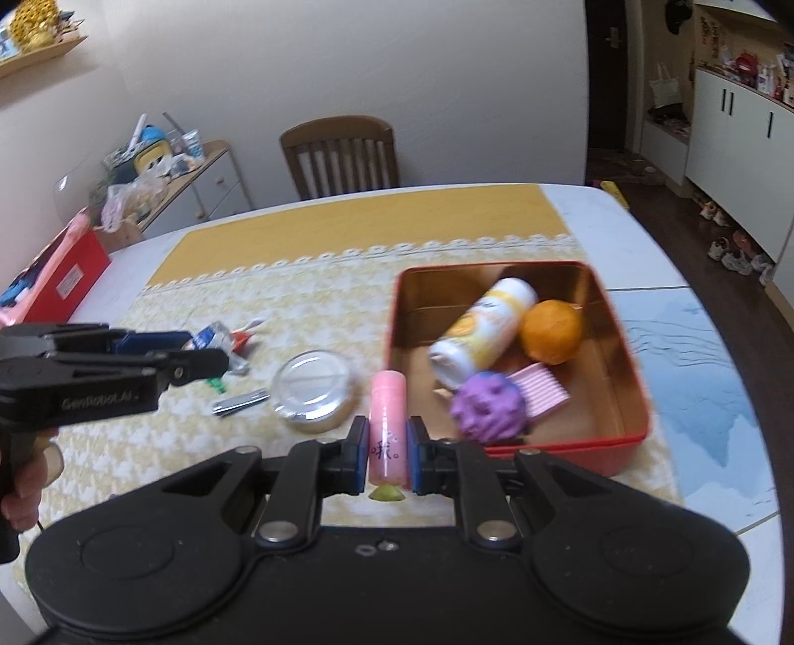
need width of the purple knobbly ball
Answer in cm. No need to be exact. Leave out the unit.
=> 5
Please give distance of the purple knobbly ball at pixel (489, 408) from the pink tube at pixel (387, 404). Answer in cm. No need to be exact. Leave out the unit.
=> 11
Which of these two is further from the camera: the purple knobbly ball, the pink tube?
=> purple knobbly ball
